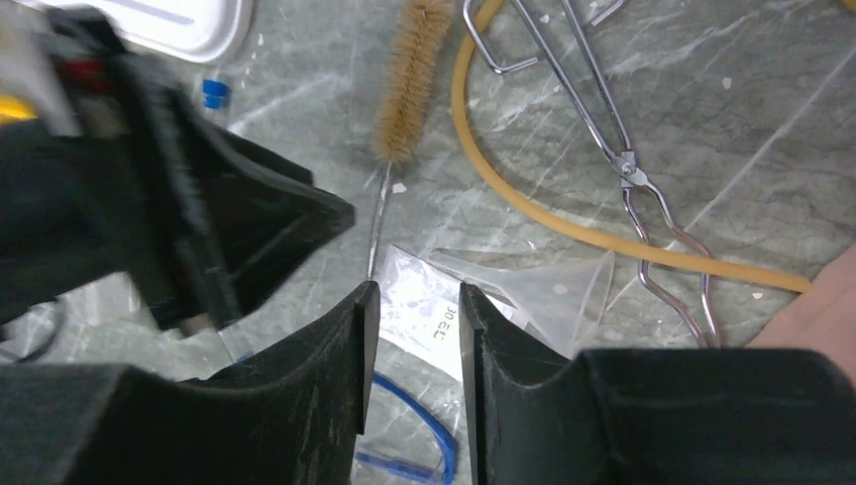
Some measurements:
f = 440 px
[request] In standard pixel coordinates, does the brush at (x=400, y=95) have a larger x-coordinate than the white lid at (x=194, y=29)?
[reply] yes
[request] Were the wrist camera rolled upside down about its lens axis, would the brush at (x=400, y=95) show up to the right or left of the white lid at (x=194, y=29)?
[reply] left
